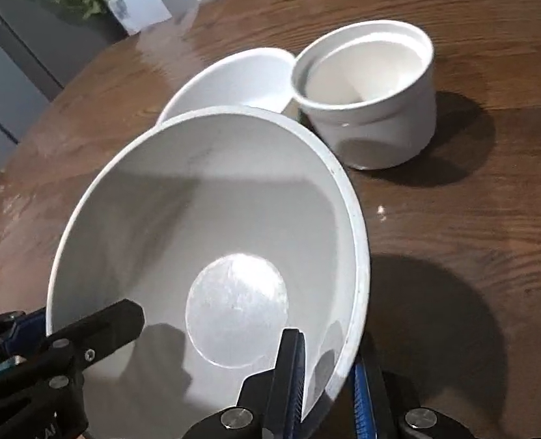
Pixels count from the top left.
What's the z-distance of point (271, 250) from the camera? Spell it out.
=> seven inches
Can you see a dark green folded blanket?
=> no
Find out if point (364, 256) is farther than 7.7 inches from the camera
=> no
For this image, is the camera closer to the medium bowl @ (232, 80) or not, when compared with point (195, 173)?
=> no
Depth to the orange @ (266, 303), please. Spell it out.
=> no orange in view
